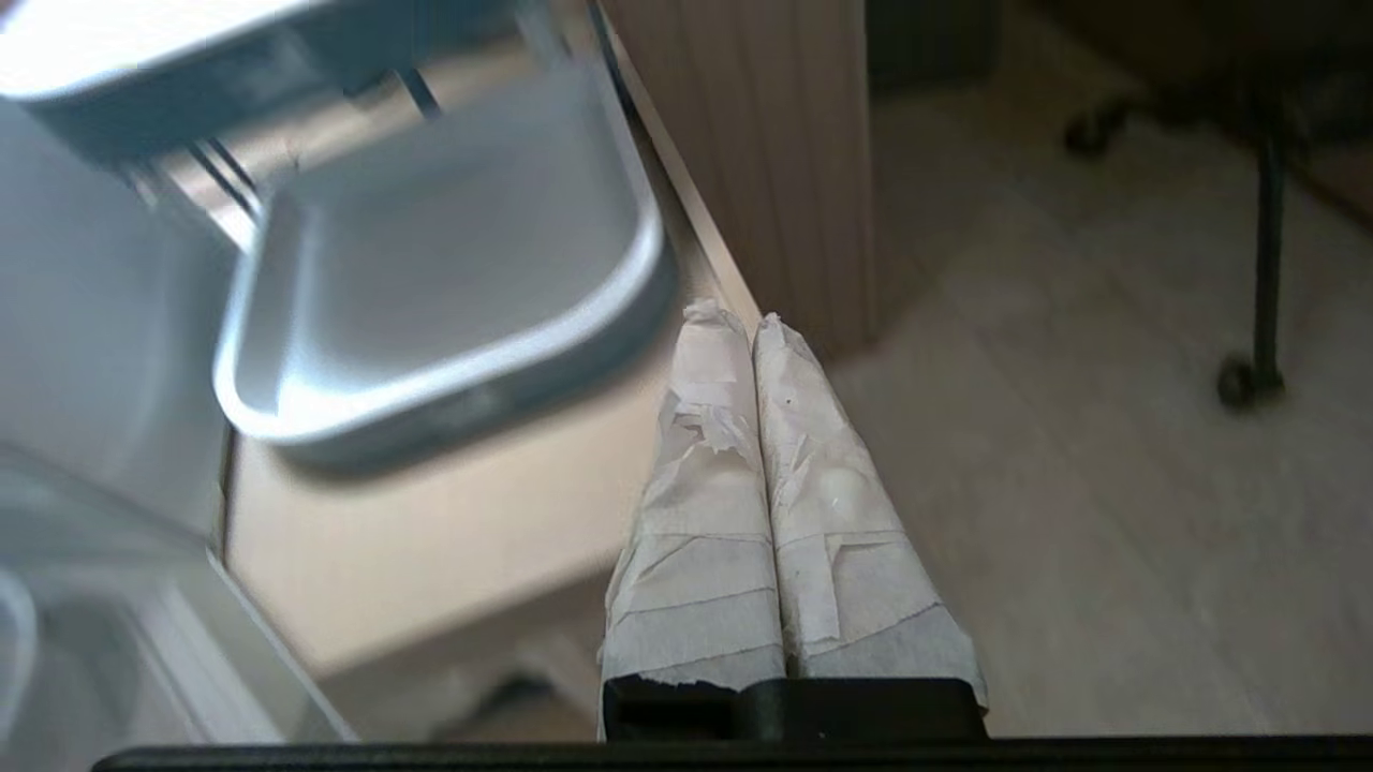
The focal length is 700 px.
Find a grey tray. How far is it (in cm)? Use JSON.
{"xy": [455, 277], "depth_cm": 59.4}
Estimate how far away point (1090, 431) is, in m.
1.332
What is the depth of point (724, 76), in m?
0.971
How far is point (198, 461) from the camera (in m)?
0.505
